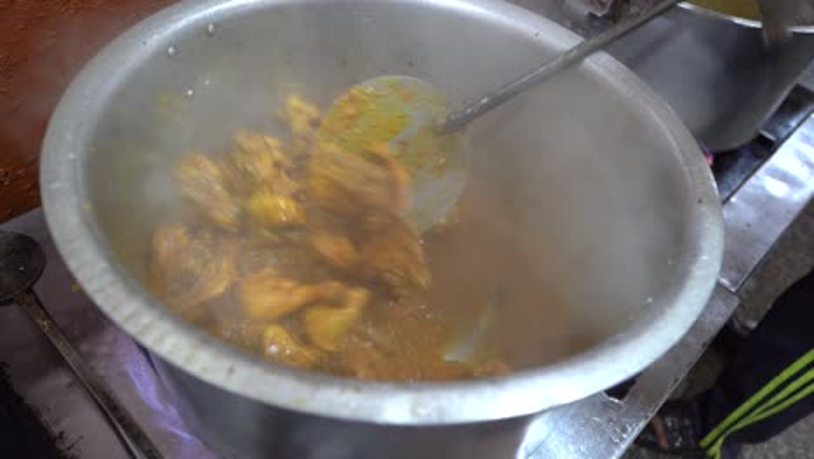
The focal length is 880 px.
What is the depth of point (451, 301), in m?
0.793
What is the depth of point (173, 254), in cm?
69.1
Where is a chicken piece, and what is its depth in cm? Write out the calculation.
Pixel: (282, 294)
Opposite edges: (240, 298), (343, 291)
Size in pixels = sqrt((343 - 240)**2 + (298 - 291)**2) = 103 px
Real size ~ 8.0 cm
Depth = focal length * real size / size in pixels = 880 * 8.0 / 103 = 68.3 cm
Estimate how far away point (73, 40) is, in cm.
82.6
